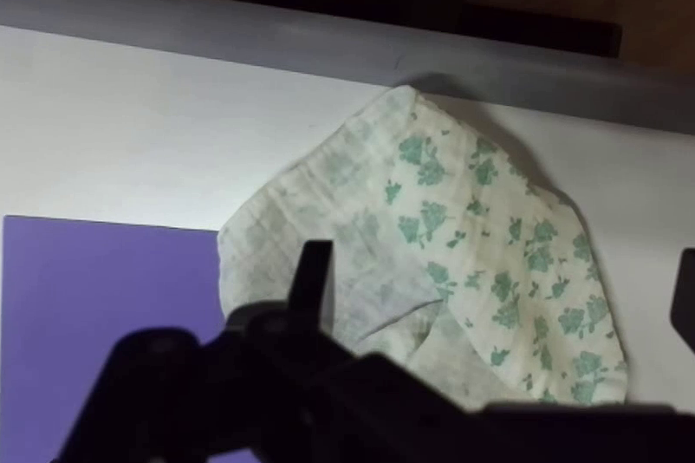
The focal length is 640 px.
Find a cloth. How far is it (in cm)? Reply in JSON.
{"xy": [472, 292], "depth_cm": 29.9}
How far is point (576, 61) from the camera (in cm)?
34.1
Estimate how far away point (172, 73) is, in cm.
35.1
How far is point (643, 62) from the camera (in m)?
1.034
